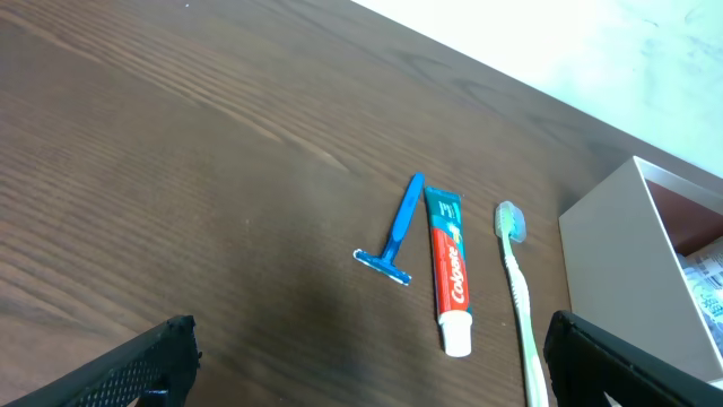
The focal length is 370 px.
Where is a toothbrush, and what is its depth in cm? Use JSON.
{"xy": [511, 230], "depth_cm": 32.4}
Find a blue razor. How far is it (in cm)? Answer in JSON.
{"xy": [380, 263], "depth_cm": 26.1}
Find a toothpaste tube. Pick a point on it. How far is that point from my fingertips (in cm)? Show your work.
Where the fingertips would meet: at (360, 334), depth ≈ 9.5 cm
Toothpaste tube: at (443, 201), depth ≈ 31.6 cm
Forward = object depth − fingertip depth = 31.6 − 9.5 = 22.1 cm
Right of the fingertips ≈ 6.9 cm
Down from the fingertips ≈ -3.6 cm
Straight-line distance = √(forward² + right² + down²) = √(22.1² + 6.9² + (-3.6)²) = 23.4 cm
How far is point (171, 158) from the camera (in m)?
0.264
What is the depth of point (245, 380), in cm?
19.2
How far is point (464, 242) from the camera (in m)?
0.310
